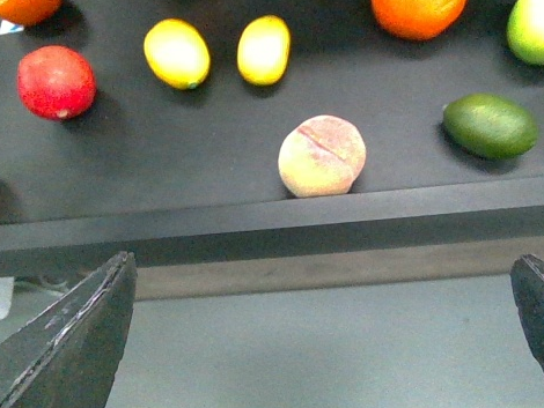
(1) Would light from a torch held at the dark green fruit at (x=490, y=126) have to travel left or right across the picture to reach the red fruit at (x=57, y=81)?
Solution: left
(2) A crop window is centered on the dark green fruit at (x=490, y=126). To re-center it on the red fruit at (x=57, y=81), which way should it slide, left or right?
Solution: left
